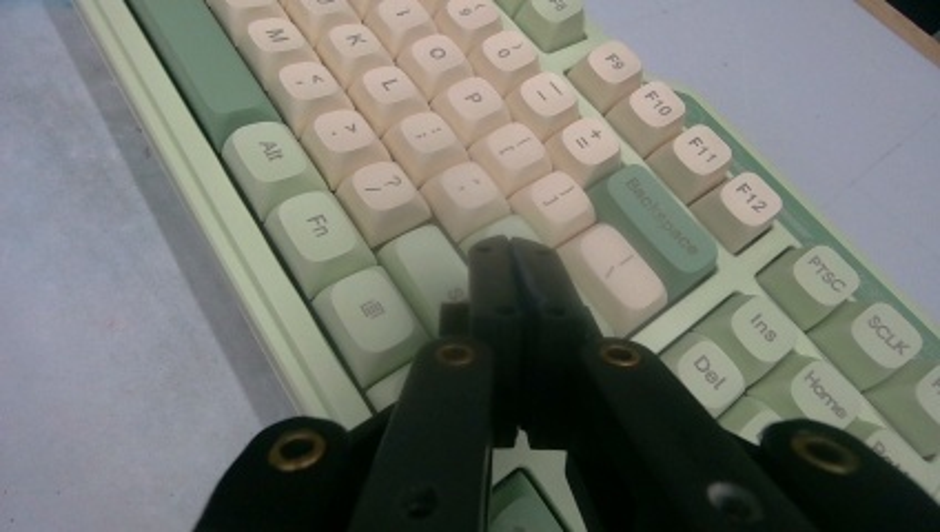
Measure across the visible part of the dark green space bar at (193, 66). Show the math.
Real size ≈ 1.7 cm
Endpoints: (173, 79), (230, 43)
Apparent size = √((230 - 173)² + (79 - 43)²) = 67 px
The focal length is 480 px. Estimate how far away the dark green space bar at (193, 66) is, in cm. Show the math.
Distance = focal length · real size / apparent size = 480 · 1.7 / 67 = 12.2 cm
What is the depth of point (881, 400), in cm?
11.8
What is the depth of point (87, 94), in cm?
14.3
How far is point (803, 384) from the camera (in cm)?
11.0
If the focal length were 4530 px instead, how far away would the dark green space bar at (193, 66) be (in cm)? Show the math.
Distance = focal length · real size / apparent size = 4530 · 1.7 / 67 = 114.9 cm
